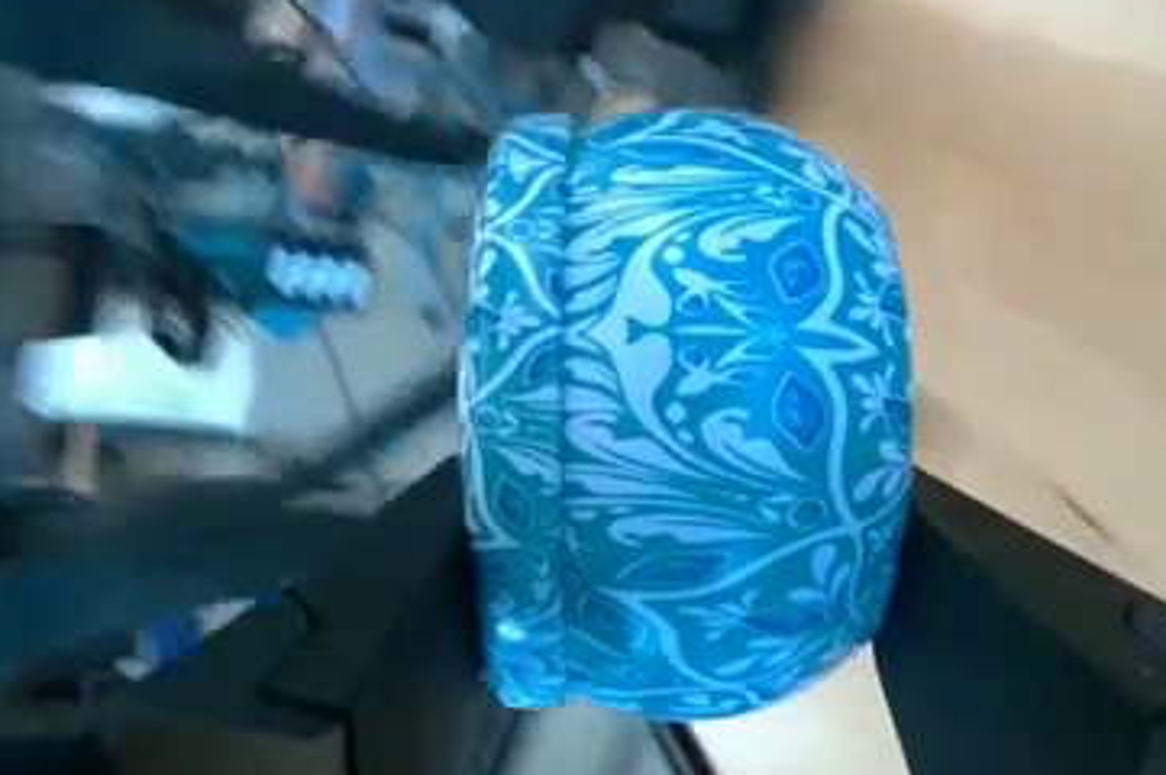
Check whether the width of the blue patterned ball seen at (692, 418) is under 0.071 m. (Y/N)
Y

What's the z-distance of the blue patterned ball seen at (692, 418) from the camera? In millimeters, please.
83 mm

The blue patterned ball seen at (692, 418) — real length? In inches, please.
2.2 in

